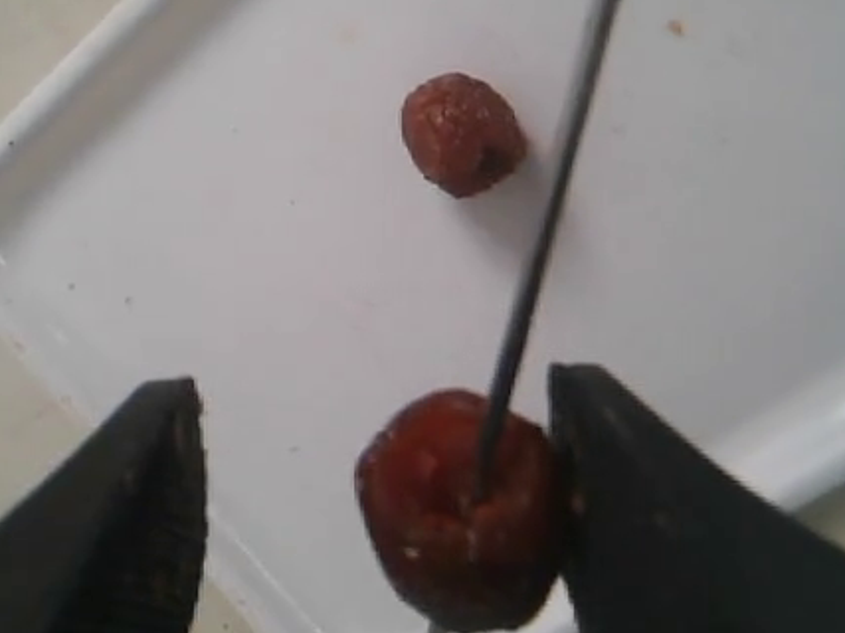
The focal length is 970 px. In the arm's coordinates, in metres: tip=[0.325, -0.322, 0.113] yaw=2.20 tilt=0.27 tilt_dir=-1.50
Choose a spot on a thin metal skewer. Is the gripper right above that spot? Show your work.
Thin metal skewer: pixel (568, 141)
Where the gripper would land: (370, 453)
Error right in the image ≈ 0.021 m
Error up in the image ≈ 0.021 m
Image right, in the arm's axes = (cos(yaw), sin(yaw)) = (cos(2.20), sin(2.20)) = (-0.589, 0.808)
Image up, in the arm's axes = (-sin(yaw), cos(yaw)) = (-0.808, -0.589)
Move = error right × image right + error up × image up = 0.021 × (-0.589, 0.808) + 0.021 × (-0.808, -0.589) = (-0.029, 0.005) m
Target = tip + move = (0.325, -0.322) + (-0.029, 0.005) = (0.296, -0.317) m
Distance to move = √((-0.029)² + 0.005²) = 0.029 m
Lined up (within 0.02 m)? 0.029 ≥ 0.02, so no
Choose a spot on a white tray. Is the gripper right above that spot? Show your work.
White tray: pixel (224, 218)
Where the gripper would land: (370, 453)
Error right in the image ≈ -0.065 m
Error up in the image ≈ -0.004 m
Image right, in the arm's axes = (cos(yaw), sin(yaw)) = (cos(2.20), sin(2.20)) = (-0.589, 0.808)
Image up, in the arm's axes = (-sin(yaw), cos(yaw)) = (-0.808, -0.589)
Move = error right × image right + error up × image up = -0.065 × (-0.589, 0.808) + (-0.004) × (-0.808, -0.589) = (0.042, -0.050) m
Target = tip + move = (0.325, -0.322) + (0.042, -0.050) = (0.367, -0.372) m
Distance to move = √(0.042² + (-0.050)²) = 0.065 m
Lined up (within 0.02 m)? 0.065 ≥ 0.02, so no
